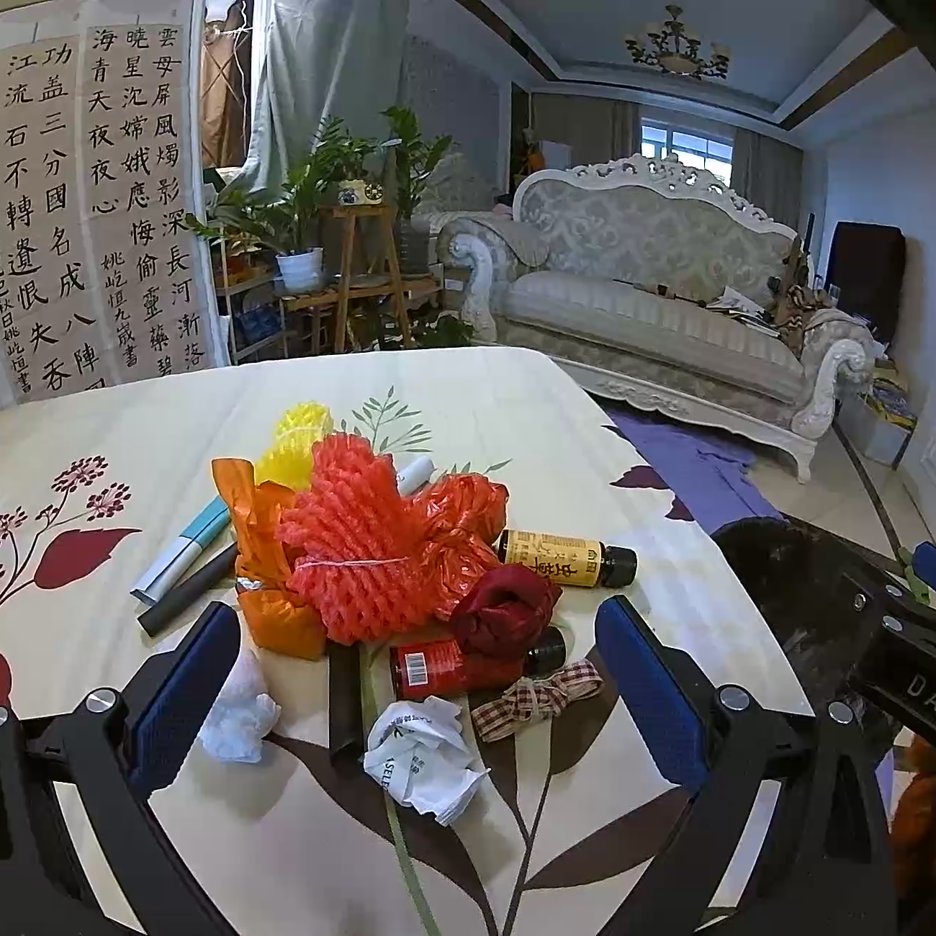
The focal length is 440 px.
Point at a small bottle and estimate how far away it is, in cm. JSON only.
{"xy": [568, 560], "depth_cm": 20.4}
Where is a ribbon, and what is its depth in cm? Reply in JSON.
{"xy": [532, 700], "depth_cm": 15.3}
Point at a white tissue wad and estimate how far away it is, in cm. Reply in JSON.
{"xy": [416, 755], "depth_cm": 13.4}
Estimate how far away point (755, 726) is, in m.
0.05
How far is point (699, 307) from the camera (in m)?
1.41
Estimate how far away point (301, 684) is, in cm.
17.2
